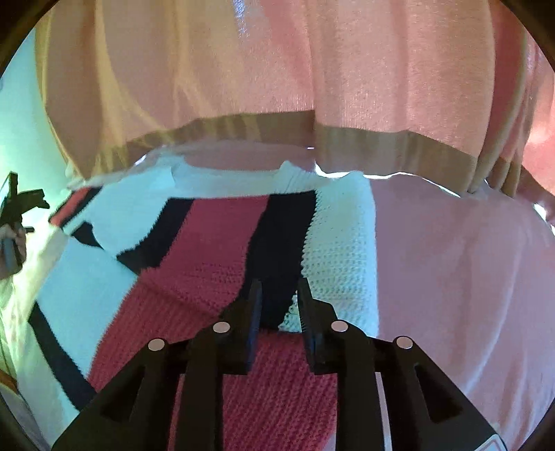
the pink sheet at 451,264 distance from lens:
170 mm
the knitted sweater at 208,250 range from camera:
216 mm
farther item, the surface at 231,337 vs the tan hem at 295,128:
The tan hem at 295,128
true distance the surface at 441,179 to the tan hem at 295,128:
246 mm
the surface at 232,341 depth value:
73 mm
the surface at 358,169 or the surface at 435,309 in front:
The surface at 435,309
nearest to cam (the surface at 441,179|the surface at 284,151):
The surface at 441,179
